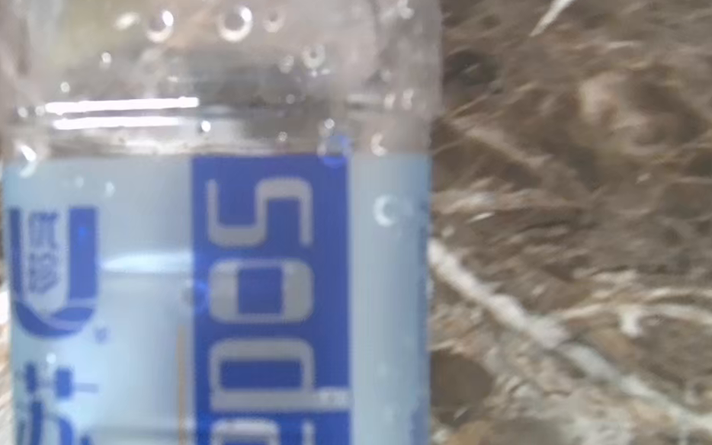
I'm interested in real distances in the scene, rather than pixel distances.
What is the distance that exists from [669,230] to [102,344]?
0.123m

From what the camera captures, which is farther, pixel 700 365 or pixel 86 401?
pixel 700 365

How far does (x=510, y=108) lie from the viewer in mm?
127

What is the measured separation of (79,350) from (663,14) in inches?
5.24

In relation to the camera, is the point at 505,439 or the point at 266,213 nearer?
the point at 266,213

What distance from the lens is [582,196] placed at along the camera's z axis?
0.425 feet

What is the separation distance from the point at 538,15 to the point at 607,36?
0.015 m

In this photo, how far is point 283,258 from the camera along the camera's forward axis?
51mm

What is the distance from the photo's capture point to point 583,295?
131 millimetres

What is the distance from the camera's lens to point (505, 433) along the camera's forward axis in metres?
0.131

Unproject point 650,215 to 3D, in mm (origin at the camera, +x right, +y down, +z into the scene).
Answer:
(60, -2, 131)

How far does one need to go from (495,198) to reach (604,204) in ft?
0.074

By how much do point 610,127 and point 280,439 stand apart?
106mm

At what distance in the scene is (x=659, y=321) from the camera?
0.132 m

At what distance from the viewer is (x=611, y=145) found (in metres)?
0.129

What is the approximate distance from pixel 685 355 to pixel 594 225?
0.032 metres

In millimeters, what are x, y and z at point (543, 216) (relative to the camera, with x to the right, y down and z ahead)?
(39, -2, 129)

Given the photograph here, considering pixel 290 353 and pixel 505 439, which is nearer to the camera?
pixel 290 353

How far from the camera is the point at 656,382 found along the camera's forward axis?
13.3 centimetres

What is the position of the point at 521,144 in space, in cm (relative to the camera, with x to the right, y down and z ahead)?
(3.5, -1.7, 12.8)

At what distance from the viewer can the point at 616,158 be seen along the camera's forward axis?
0.425ft
